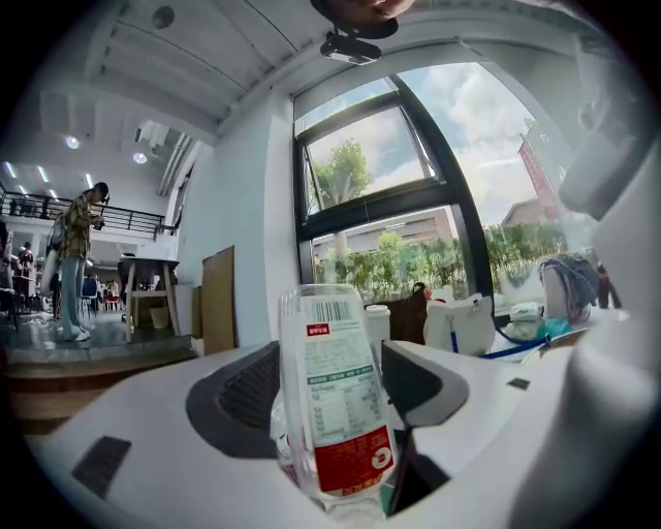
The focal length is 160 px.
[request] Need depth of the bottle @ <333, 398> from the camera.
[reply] The bottle @ <333, 398> sits about 9.3 centimeters away.
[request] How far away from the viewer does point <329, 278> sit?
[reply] About 103.7 centimeters from the camera.
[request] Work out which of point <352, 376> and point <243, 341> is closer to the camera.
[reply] Point <352, 376> is nearer the lens.
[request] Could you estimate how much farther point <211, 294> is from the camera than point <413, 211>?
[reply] My estimate is 32.5 centimeters.
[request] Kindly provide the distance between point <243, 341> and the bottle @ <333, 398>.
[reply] Roughly 96.6 centimeters in a straight line.
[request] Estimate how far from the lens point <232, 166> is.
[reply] Somewhere near 104.6 centimeters.
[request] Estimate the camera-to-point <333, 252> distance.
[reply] 103.0 centimeters or so.
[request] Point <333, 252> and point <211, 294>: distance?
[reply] I get 99.2 centimeters.
